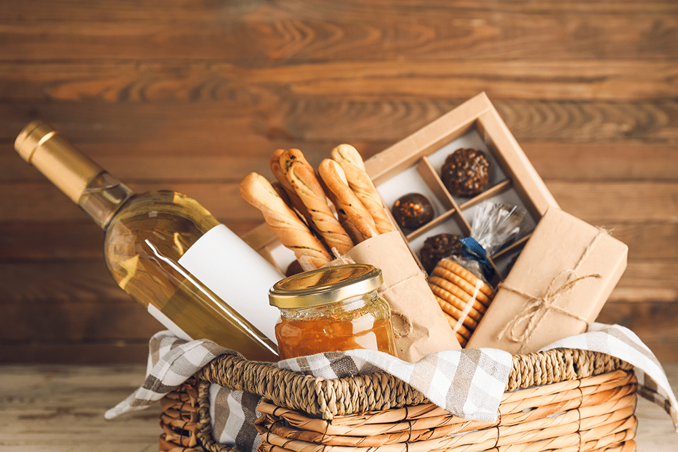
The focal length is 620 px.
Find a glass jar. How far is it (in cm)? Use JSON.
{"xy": [332, 311], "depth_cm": 35.8}
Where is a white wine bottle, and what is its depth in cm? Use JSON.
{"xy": [167, 249], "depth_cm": 45.0}
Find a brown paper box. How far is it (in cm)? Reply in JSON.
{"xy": [552, 286], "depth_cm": 44.0}
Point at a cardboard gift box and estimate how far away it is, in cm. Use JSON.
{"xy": [449, 207], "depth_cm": 56.2}
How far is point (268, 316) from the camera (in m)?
0.436
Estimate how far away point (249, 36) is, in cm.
69.9
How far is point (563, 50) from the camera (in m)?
0.711
